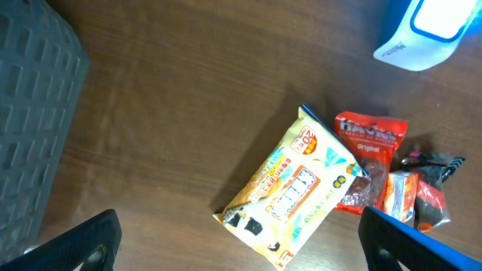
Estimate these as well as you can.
* **left or right the packet at <273, 215>:** right
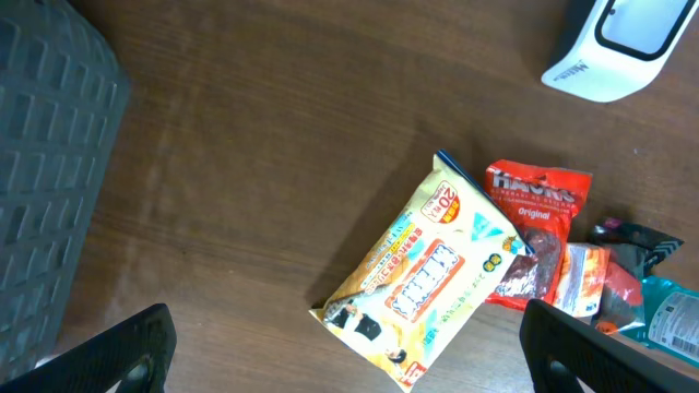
* **left or right the dark grid-walled bin at <63, 83>:** left
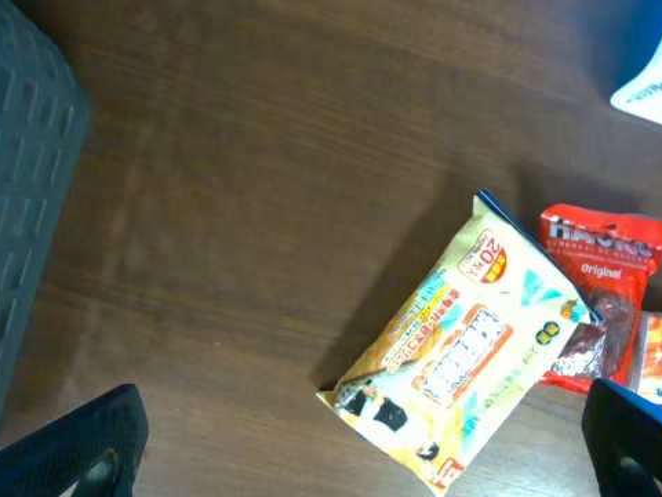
* **left or right the packet at <426, 395>:** right
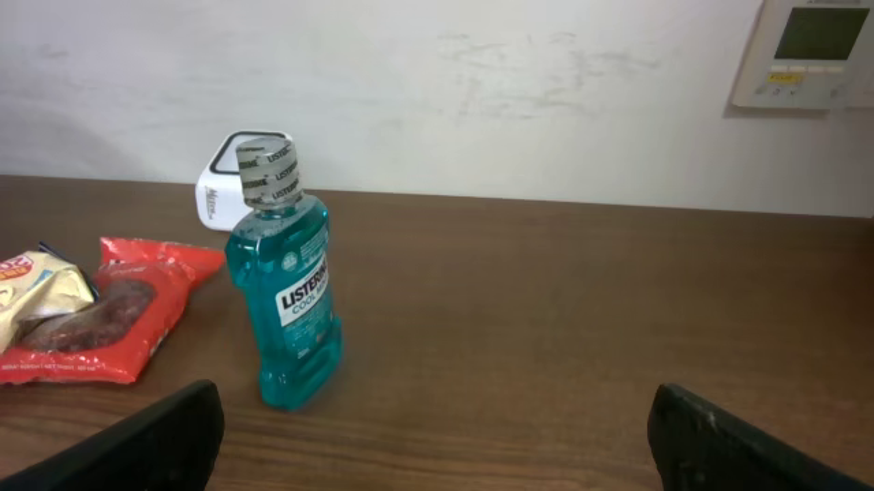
* **left or right the packet at <89, 345>:** left
